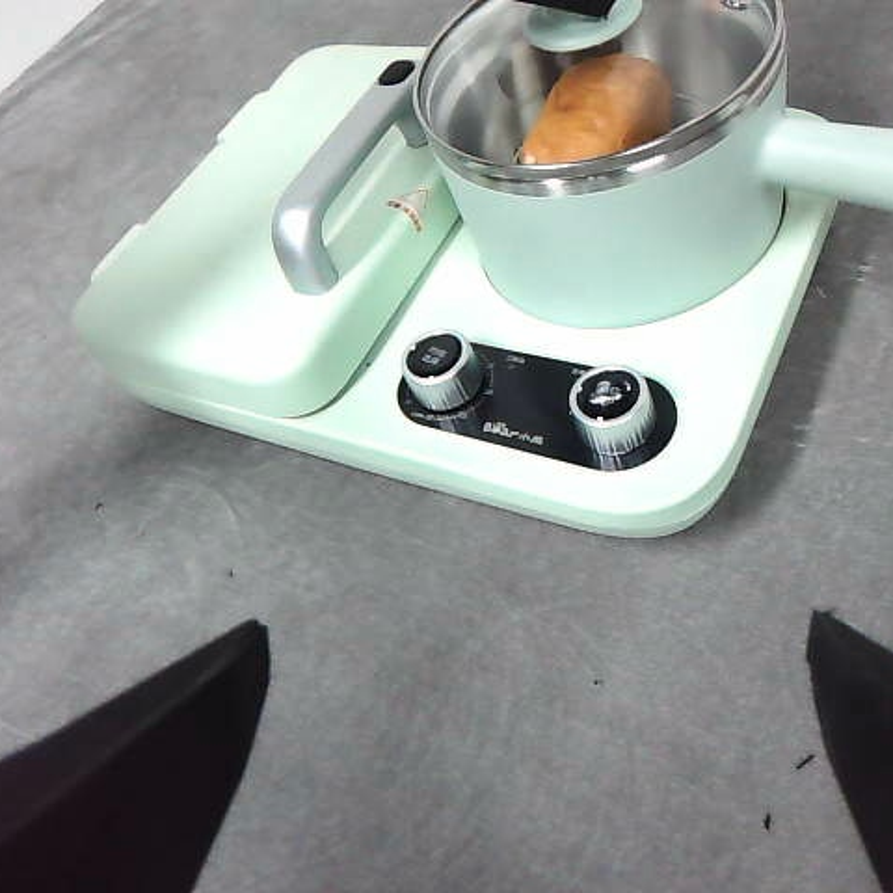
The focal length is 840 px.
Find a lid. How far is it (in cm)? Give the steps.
Position in the image: (492, 69)
Edge pixels: (415, 97), (763, 97)
Apparent size = 763 - 415 = 348 px
Real size ≈ 15.0 cm
Depth = focal length * real size / apparent size = 840 * 15.0 / 348 = 36.2 cm
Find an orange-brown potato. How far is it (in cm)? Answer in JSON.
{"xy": [607, 103], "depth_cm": 34.6}
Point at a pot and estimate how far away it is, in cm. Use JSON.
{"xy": [627, 237], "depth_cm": 34.4}
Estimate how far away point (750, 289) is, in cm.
38.3
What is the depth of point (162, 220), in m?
0.47
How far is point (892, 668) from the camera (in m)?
0.10
